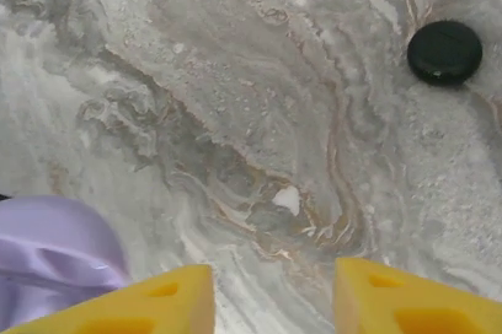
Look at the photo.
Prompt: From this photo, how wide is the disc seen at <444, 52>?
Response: Approx. 4.8 cm

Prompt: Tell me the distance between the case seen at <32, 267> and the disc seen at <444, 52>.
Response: Approx. 28.2 cm

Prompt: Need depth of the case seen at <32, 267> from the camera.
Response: Approx. 11.5 cm

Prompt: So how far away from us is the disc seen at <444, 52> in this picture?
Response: Approx. 32.3 cm

